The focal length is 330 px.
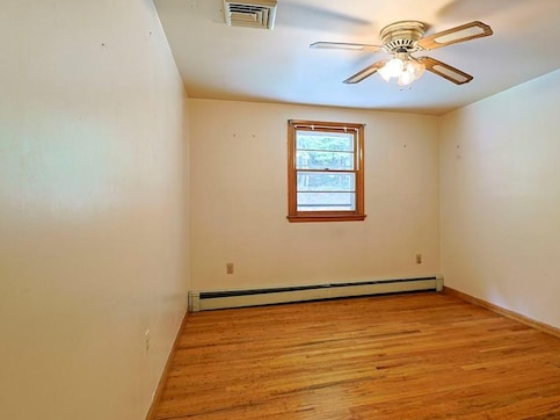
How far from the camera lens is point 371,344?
2.66m

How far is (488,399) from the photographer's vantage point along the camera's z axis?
186cm

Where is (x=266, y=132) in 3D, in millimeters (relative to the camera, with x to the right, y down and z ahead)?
(-139, -878, 3782)

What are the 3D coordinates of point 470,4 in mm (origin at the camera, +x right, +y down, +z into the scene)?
(1047, -1132, 1691)

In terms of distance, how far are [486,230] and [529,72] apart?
1607 mm

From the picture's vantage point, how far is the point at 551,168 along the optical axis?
261cm

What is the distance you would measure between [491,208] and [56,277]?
3.69 m

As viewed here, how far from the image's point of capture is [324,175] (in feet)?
13.0

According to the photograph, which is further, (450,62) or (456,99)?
(456,99)

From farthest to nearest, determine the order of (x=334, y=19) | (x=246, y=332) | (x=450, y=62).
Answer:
(x=246, y=332) > (x=450, y=62) > (x=334, y=19)

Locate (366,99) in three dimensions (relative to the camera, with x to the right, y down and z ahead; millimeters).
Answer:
(954, -1204, 3492)

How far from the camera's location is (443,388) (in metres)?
2.00

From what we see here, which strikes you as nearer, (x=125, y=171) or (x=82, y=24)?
(x=82, y=24)

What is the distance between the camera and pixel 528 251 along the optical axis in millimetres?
2874

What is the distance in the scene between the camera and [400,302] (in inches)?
147

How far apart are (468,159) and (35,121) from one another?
12.9ft

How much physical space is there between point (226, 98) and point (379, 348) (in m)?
2.84

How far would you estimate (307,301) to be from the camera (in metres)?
3.83

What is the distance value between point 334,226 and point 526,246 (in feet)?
6.43

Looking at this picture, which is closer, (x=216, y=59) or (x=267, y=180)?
(x=216, y=59)

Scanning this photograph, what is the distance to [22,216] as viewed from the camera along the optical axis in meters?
0.73

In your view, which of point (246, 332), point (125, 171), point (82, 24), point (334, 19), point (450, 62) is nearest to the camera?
point (82, 24)

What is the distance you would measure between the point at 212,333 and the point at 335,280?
5.14 feet
